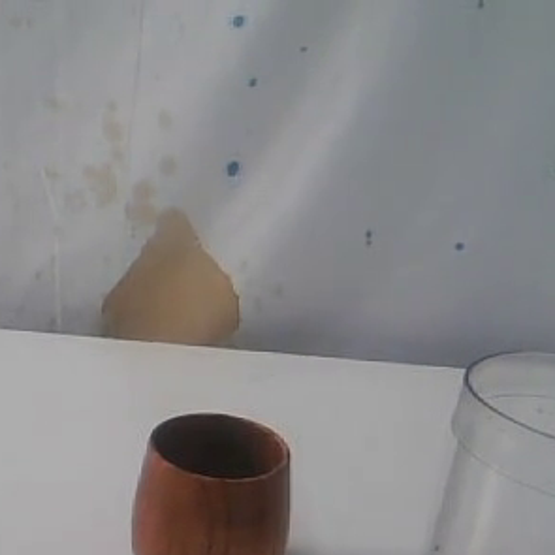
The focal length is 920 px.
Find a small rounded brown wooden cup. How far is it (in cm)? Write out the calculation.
Pixel: (211, 507)
Edge pixels: (136, 497), (288, 523)
Size in the image = sqrt((288 - 136)^2 + (523 - 497)^2) = 154 px
Real size: about 7.1 cm
Distance from the camera = focal length * real size / size in the image = 920 * 7.1 / 154 = 42.4 cm
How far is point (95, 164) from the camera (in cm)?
71.8
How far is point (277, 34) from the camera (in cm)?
67.1
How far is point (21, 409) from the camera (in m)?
0.618
